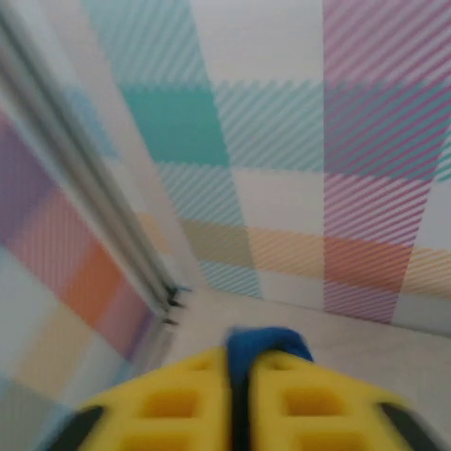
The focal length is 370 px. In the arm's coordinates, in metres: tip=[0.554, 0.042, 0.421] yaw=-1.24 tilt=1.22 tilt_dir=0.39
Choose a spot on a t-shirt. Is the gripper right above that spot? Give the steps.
T-shirt: at (261, 341)
Where the gripper would land: (240, 366)
Gap right in the image: about 0.006 m
Gap up in the image: about 0.000 m
Image right, in the arm's axes = (cos(yaw), sin(yaw)) = (cos(-1.24), sin(-1.24)) = (0.325, -0.946)
Image up, in the arm's axes = (-sin(yaw), cos(yaw)) = (0.946, 0.325)
Move = gap right * image right + gap up * image up = 0.006 * (0.325, -0.946) + 0.000 * (0.946, 0.325) = (0.002, -0.006) m
New position = tip + move = (0.554, 0.042) + (0.002, -0.006) = (0.556, 0.036) m
Length of the move = sqrt(0.002^2 + (-0.006)^2) = 0.006 m
Lined up (within 0.02 m)? 0.006 < 0.02, so yes
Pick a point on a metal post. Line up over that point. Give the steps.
Metal post: at (83, 189)
Where the gripper would land: (240, 366)
Gap right in the image: about -0.195 m
Gap up in the image: about 0.273 m
Image right, in the arm's axes = (cos(yaw), sin(yaw)) = (cos(-1.24), sin(-1.24)) = (0.325, -0.946)
Image up, in the arm's axes = (-sin(yaw), cos(yaw)) = (0.946, 0.325)
Move = gap right * image right + gap up * image up = -0.195 * (0.325, -0.946) + 0.273 * (0.946, 0.325) = (0.195, 0.273) m
New position = tip + move = (0.554, 0.042) + (0.195, 0.273) = (0.749, 0.315) m
Length of the move = sqrt(0.195^2 + 0.273^2) = 0.335 m
Already lined up (within 0.02 m)? 0.335 >= 0.02, so no
